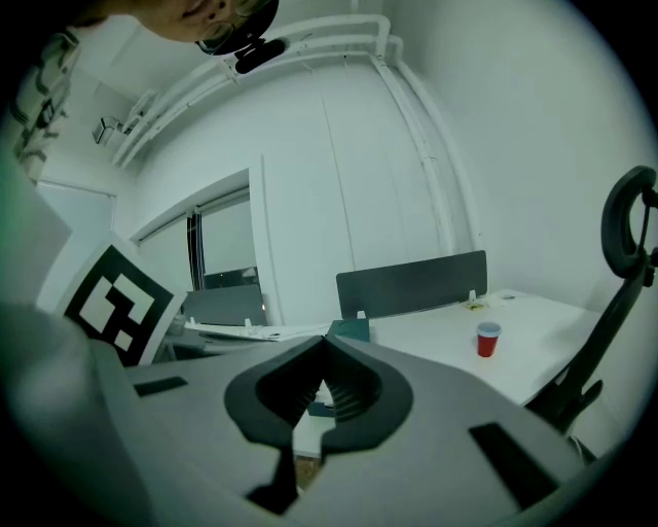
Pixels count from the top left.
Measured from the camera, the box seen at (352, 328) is 54.3 cm away.
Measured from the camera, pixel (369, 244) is 82.6 cm away.
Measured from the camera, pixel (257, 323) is 82.4 cm away.
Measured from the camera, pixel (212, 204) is 112.0 cm away.
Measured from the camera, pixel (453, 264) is 65.4 cm away.
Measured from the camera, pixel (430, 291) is 68.0 cm away.
